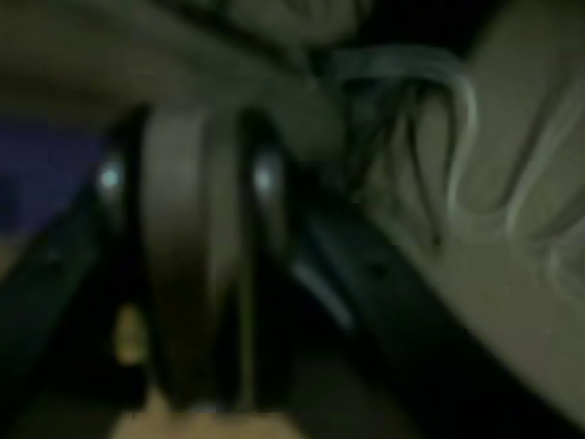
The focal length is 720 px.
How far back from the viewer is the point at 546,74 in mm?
396

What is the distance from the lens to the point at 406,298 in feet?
0.255

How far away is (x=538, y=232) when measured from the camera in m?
0.405

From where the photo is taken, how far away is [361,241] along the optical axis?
3.43 inches

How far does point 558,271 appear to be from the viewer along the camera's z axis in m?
0.403

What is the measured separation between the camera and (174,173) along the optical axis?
0.301 feet

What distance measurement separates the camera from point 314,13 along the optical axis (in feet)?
1.435
